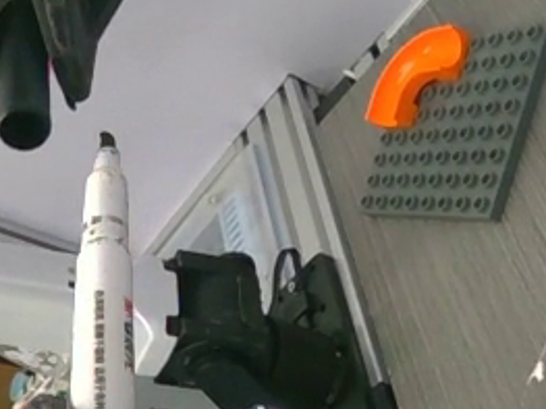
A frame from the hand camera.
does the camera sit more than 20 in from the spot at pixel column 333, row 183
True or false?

True

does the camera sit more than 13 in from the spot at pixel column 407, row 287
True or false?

True

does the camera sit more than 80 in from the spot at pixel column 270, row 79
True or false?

False

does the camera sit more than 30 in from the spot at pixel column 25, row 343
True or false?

False

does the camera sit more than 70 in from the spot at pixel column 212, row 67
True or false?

False

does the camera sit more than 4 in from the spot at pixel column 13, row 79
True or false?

True

